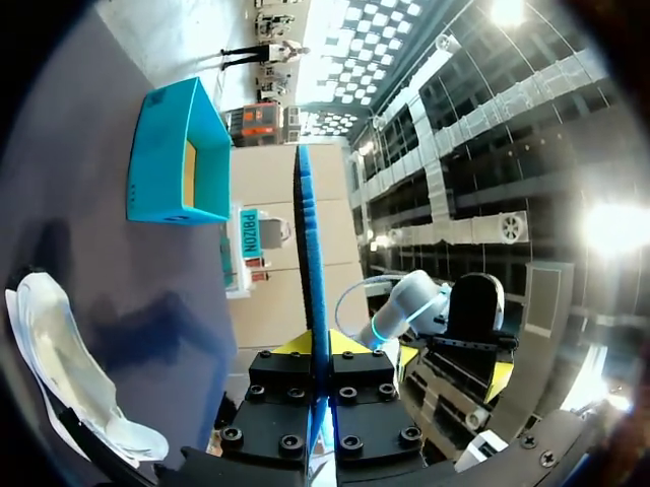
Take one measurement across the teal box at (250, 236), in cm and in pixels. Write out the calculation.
Physical size ~ 41.0 cm
Edge pixels: (248, 209), (252, 258)
Size in the image = sqrt((252 - 248)**2 + (258 - 209)**2) = 49 px
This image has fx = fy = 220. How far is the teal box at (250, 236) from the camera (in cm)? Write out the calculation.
Distance from the camera = focal length * physical size / size in the image = 220 * 41.0 / 49 = 184.1 cm
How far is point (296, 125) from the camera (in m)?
3.671
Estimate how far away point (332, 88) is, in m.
5.135
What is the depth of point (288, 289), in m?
2.157
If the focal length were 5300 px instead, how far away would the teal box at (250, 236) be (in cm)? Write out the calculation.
Distance from the camera = focal length * physical size / size in the image = 5300 * 41.0 / 49 = 4434.7 cm
